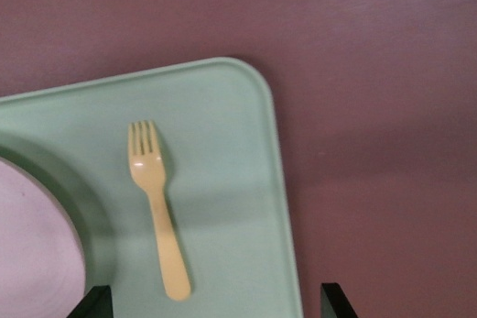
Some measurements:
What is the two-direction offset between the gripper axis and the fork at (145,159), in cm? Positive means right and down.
-6.0, -4.8

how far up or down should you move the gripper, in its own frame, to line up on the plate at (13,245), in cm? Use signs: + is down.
2.8

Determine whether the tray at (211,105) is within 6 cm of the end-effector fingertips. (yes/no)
No

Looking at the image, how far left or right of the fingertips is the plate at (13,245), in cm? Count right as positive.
-18.2

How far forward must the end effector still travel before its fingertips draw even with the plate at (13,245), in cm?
13.5

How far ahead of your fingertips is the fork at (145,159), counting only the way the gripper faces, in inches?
4.4

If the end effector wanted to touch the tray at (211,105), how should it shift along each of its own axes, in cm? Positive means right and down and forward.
-0.9, -8.8, 10.5

